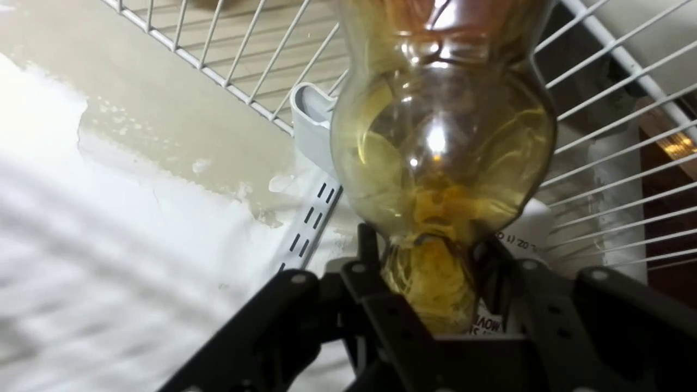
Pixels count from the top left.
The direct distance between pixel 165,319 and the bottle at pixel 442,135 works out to 274 millimetres.
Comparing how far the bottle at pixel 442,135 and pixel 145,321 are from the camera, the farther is pixel 145,321.
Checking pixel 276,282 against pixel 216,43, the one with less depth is pixel 276,282.
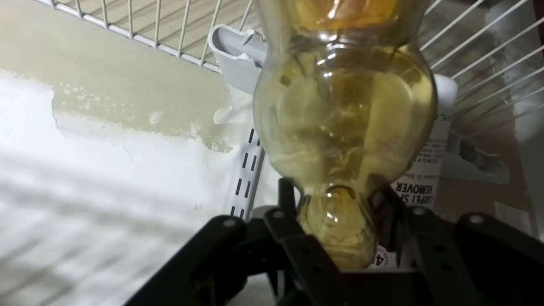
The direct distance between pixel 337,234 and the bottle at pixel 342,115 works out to 51 millimetres.
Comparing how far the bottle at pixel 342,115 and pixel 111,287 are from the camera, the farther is pixel 111,287.
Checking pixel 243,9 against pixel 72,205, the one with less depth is pixel 72,205.
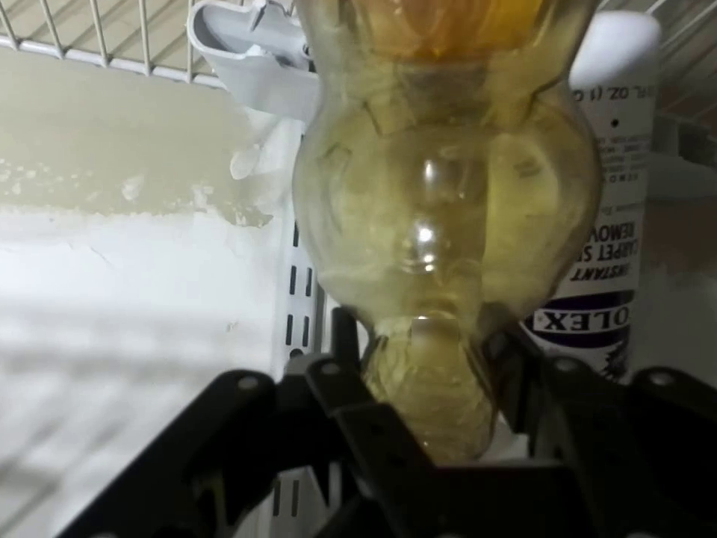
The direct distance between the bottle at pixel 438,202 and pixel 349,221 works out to 23 millimetres.
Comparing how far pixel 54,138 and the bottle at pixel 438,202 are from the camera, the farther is pixel 54,138.
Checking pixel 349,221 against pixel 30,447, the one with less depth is pixel 349,221.
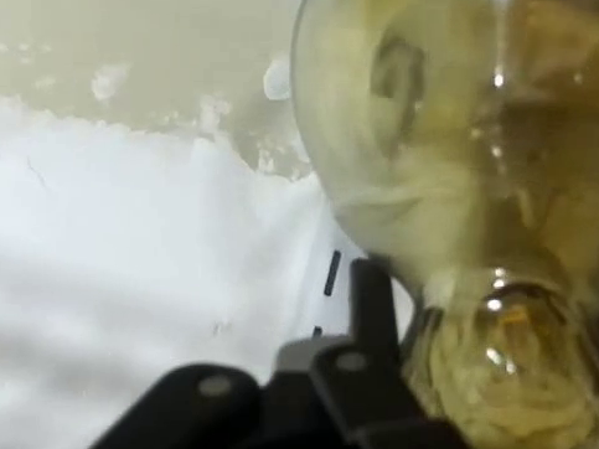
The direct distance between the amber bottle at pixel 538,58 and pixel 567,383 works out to 49 millimetres.
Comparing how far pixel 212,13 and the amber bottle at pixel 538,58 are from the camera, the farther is pixel 212,13.
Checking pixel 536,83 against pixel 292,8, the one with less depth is pixel 536,83.
